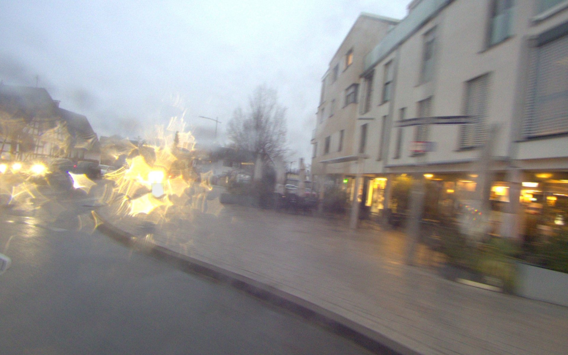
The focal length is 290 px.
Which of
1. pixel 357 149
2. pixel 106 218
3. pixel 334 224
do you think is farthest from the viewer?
pixel 357 149

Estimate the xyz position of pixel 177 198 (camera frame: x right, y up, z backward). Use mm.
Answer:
(-6797, -766, -18463)

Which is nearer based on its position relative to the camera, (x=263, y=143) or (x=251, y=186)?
(x=251, y=186)

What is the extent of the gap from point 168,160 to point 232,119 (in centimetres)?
5972

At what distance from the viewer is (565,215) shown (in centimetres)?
805

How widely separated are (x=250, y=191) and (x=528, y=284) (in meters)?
13.1

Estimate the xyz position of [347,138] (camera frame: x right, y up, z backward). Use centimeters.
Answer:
(442, 323, -2077)

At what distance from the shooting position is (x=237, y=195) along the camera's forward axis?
58.0 ft

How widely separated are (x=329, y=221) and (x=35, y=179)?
16247 mm

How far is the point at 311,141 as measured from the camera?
33305 millimetres

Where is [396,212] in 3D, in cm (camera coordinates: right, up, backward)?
(607, -143, -1597)

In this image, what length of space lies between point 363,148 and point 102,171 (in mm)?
31415

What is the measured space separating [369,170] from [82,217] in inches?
570

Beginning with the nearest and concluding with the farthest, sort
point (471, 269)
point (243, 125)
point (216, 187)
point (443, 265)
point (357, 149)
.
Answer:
point (471, 269)
point (443, 265)
point (357, 149)
point (243, 125)
point (216, 187)

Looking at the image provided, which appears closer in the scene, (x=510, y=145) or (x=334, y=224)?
(x=510, y=145)

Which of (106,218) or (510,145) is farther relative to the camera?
(510,145)

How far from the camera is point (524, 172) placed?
8.18 meters

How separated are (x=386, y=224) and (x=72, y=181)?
18.4 metres

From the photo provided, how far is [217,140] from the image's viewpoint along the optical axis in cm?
3617

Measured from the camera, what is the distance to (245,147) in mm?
21888

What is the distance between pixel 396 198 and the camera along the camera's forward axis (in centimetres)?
1639

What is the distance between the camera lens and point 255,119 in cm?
2211

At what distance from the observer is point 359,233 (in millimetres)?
10392
